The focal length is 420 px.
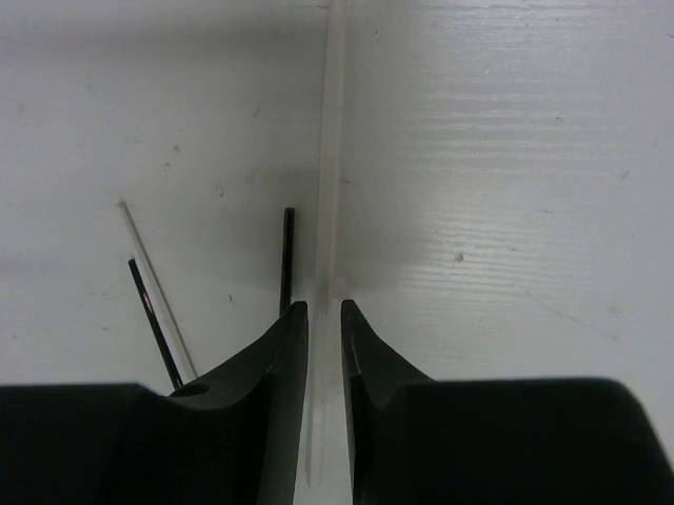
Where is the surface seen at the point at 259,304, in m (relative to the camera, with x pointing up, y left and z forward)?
(-0.019, 0.031, 0.162)

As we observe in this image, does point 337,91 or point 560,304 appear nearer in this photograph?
point 337,91

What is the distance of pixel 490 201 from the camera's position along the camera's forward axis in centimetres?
13.3

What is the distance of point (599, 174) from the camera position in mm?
126

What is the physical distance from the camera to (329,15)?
11.1 cm

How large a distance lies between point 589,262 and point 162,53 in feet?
0.494

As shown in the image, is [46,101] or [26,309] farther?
[26,309]

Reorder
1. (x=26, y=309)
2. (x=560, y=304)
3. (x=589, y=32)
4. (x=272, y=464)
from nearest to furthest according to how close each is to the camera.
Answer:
1. (x=272, y=464)
2. (x=589, y=32)
3. (x=560, y=304)
4. (x=26, y=309)

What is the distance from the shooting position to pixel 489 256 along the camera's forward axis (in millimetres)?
143

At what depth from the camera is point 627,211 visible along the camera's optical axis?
5.14 inches

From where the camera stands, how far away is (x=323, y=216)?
141 mm

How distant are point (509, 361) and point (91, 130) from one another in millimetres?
172

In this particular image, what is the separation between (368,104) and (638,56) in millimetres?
73

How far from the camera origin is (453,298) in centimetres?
15.2

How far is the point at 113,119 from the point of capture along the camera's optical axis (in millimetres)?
130

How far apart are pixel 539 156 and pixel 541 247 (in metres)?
0.032

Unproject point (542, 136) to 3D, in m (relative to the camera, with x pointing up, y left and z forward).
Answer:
(0.035, -0.060, 0.122)

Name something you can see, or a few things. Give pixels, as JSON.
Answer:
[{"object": "thin clear stick", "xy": [151, 276]}]
